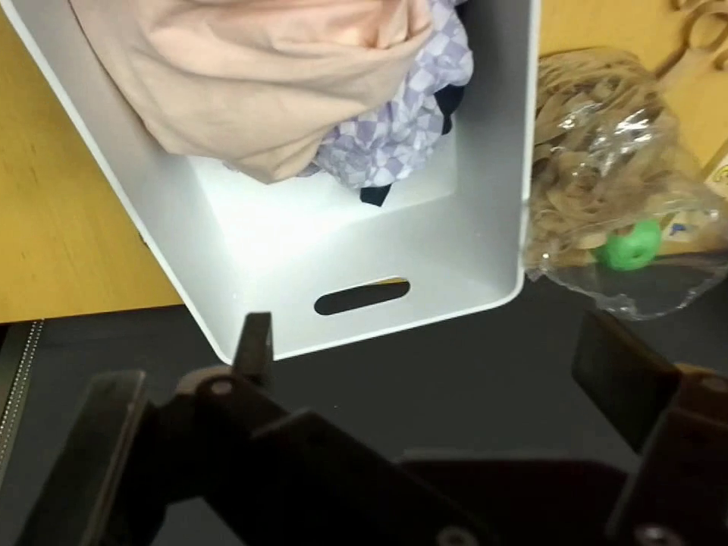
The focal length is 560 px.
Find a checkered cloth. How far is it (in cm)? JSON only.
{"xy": [377, 146], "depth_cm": 41.4}
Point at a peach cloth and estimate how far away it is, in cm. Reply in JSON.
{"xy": [242, 74], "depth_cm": 33.9}
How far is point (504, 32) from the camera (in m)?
0.377
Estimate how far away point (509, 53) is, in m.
0.381
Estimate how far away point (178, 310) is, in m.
0.713
